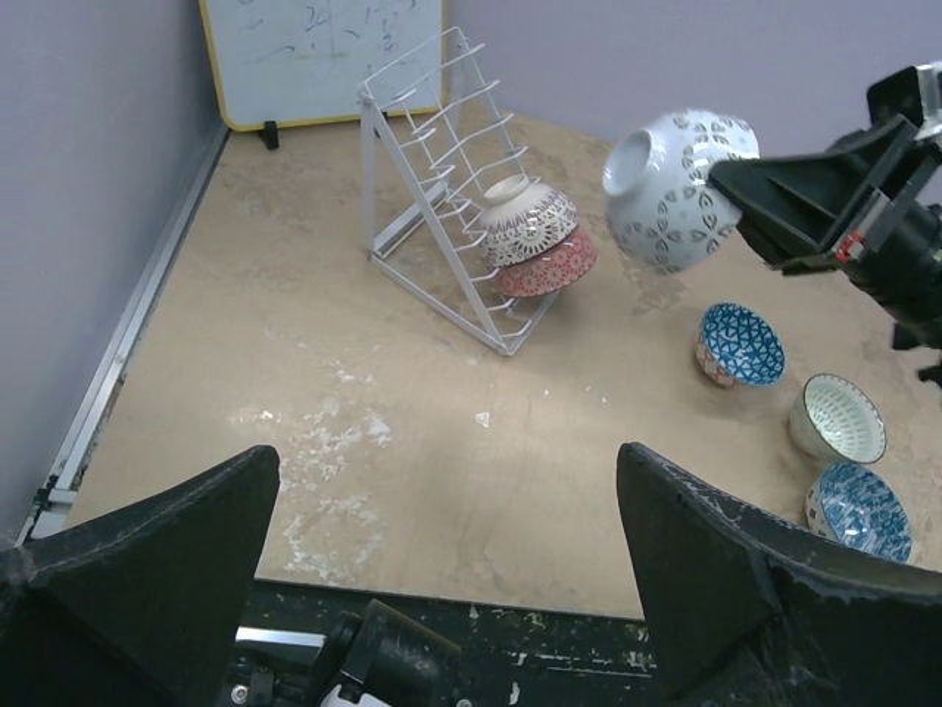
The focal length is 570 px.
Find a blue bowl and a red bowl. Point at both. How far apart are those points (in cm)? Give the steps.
Blue bowl: pixel (851, 508), depth ≈ 64.0 cm
Red bowl: pixel (567, 261), depth ≈ 57.2 cm
Gap in the image plane ≈ 42.7 cm
Depth gap = 64.0 − 57.2 = 6.8 cm
Distance = √(gap in the image plane² + depth gap²) = √(42.7² + 6.8²) = 43.2 cm
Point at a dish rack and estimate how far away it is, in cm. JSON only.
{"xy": [495, 330], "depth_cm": 62.1}
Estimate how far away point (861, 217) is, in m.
0.330
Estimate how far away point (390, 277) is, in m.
0.654
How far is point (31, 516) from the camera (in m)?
0.457
